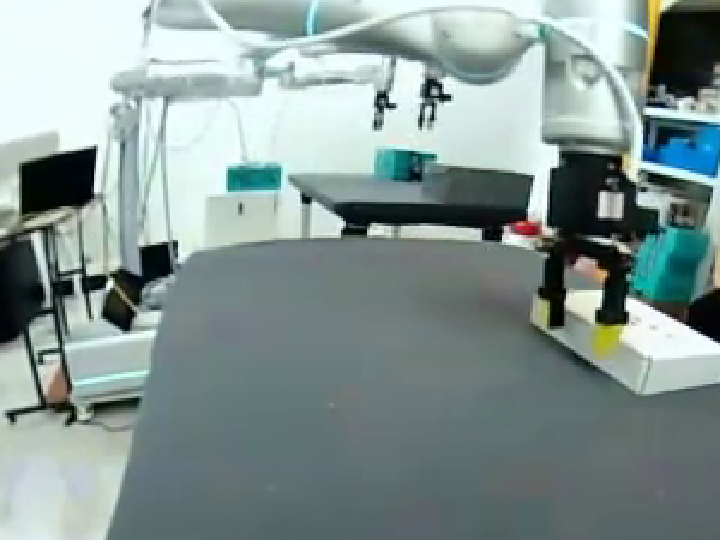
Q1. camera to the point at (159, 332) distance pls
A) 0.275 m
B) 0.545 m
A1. B) 0.545 m

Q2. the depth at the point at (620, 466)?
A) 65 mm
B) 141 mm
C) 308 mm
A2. C) 308 mm

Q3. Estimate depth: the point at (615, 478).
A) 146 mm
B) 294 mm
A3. B) 294 mm

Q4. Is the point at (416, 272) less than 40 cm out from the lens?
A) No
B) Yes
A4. A) No

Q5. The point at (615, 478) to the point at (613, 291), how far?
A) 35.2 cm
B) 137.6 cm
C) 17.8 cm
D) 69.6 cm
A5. C) 17.8 cm

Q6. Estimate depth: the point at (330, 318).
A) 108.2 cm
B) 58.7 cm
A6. B) 58.7 cm

